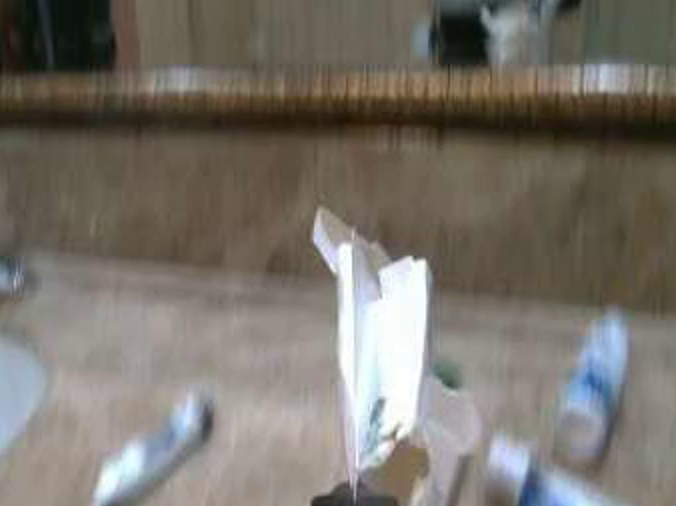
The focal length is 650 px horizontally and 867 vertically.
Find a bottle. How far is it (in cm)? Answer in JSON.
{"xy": [591, 397], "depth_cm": 48.1}
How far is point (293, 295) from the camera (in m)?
0.720
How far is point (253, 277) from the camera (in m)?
0.757
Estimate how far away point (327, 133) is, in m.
0.677
